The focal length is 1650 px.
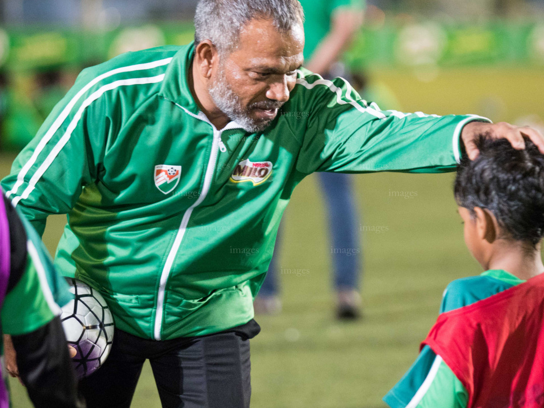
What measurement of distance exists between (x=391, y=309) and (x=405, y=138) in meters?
5.65

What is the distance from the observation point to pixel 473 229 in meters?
3.88

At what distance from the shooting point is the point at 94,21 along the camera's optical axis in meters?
38.8

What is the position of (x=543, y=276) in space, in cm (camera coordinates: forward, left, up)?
(376, -62, -17)

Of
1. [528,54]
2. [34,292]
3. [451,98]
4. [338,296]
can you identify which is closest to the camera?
[34,292]

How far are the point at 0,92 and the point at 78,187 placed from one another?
19303 mm

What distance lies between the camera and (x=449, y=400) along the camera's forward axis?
348cm

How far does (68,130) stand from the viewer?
13.7 ft

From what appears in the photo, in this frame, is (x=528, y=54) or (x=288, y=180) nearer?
(x=288, y=180)

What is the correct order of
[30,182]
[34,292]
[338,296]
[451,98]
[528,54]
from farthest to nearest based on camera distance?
[528,54] → [451,98] → [338,296] → [30,182] → [34,292]

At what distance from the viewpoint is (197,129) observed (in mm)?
4396

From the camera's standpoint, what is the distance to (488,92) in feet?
106

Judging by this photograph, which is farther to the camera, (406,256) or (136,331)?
(406,256)

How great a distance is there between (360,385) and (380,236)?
606cm

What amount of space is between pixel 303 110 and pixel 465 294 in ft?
3.90

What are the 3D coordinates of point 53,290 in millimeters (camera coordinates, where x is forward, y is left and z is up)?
(3394, 448, -177)

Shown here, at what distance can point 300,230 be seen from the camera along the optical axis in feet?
47.0

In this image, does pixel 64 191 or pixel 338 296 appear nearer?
pixel 64 191

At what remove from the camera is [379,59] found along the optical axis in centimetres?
3851

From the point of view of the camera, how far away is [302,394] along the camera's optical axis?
25.1 ft

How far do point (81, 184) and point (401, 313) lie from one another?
5.65 metres

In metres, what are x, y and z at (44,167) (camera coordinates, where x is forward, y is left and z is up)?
(4.18, 0.58, 0.09)

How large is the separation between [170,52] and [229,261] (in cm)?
61
